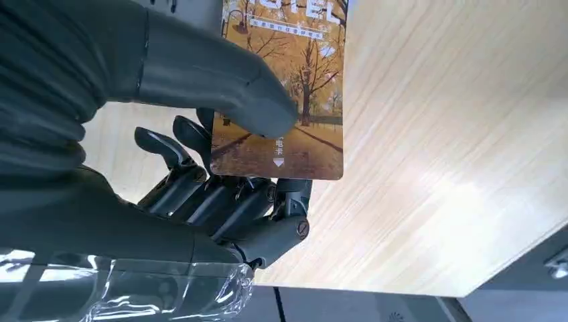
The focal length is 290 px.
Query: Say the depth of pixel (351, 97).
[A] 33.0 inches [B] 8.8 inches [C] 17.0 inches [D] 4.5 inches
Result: B
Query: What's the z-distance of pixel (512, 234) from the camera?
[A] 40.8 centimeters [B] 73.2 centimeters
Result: A
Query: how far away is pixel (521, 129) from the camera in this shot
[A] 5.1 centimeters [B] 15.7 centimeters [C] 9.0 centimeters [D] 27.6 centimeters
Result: D
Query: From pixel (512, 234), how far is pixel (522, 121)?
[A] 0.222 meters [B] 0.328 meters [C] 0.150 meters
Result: A
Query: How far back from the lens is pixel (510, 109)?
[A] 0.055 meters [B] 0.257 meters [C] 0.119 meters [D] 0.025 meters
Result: B
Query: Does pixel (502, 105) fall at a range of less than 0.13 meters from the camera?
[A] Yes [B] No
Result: B
